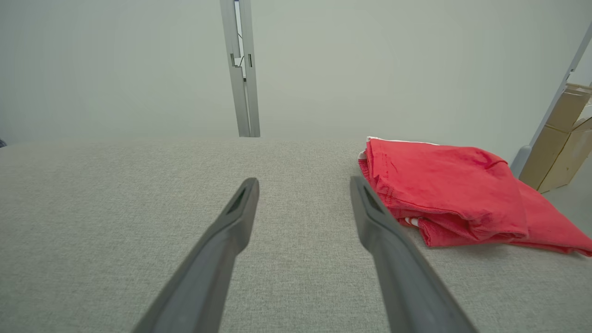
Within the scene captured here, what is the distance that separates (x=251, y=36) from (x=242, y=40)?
2.7cm

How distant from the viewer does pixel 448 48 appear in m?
0.638

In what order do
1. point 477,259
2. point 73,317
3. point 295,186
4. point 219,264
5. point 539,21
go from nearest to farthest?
point 219,264 → point 73,317 → point 477,259 → point 295,186 → point 539,21

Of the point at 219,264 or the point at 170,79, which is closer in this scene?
the point at 219,264

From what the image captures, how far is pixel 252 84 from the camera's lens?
28.08 inches

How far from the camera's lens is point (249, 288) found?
0.655 ft

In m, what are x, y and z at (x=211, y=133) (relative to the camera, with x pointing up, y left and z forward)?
(0.111, 0.295, 0.800)

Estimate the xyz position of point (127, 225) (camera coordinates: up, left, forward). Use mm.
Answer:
(-68, 189, 253)

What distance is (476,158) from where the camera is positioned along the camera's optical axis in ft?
0.886

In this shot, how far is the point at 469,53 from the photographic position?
64.0 cm

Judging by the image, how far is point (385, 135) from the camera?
77.6 cm

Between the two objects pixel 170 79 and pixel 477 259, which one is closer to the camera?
pixel 477 259

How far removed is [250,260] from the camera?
0.222m

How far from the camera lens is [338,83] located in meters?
0.699

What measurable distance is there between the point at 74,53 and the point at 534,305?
113.3 centimetres

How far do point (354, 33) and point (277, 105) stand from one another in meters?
0.301

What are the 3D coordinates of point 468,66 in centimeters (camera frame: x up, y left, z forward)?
(29.3, -51.0, 65.8)

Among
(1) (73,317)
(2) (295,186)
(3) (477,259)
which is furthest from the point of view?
(2) (295,186)

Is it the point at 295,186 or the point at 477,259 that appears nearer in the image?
the point at 477,259

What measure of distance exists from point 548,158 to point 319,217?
1.043m

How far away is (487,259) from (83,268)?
399 mm

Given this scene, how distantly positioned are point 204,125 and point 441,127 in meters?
0.803

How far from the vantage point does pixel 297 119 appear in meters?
0.763
